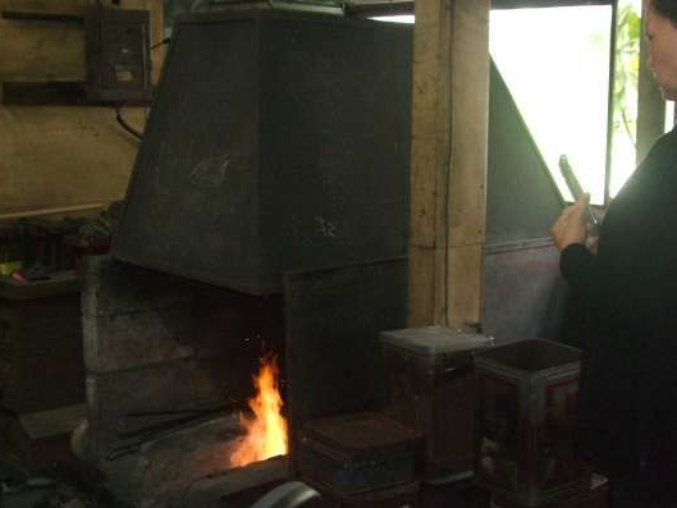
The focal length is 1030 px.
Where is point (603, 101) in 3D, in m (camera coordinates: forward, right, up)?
(5.40, 1.40, 0.80)

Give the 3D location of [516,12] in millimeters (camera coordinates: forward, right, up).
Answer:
(5727, 993, 1349)

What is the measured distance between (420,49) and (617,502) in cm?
184

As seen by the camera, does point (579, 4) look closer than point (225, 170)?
No

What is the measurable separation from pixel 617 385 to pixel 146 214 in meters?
2.52

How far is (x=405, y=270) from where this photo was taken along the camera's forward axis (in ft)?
11.9

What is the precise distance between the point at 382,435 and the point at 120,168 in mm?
2851

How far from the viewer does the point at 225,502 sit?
3.70 meters

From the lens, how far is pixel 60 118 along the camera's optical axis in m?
5.27

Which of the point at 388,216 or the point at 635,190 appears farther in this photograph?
the point at 388,216

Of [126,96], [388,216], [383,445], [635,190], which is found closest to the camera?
[635,190]

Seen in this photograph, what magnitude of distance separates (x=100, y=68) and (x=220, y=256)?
6.66 feet

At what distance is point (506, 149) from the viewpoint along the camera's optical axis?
417 centimetres

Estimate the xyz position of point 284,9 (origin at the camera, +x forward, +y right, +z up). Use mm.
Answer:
(3592, -186, 848)

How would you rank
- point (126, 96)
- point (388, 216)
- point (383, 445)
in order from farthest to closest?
point (126, 96) → point (388, 216) → point (383, 445)

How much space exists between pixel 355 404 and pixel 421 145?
3.00 feet

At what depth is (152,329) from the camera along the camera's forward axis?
4.09 meters

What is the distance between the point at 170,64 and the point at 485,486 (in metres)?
1.99

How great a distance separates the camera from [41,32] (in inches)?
204

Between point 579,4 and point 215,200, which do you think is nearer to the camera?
point 215,200

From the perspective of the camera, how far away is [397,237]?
377 centimetres

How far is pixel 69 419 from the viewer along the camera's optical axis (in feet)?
15.5

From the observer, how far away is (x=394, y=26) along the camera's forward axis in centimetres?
391
